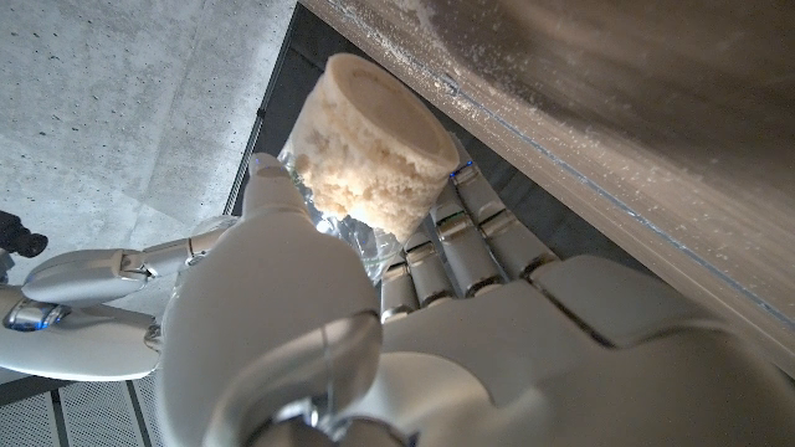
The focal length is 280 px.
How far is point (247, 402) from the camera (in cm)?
4.3
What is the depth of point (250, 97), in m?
0.76
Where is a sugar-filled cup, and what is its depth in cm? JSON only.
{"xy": [370, 147], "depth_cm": 9.4}
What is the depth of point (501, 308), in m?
0.06
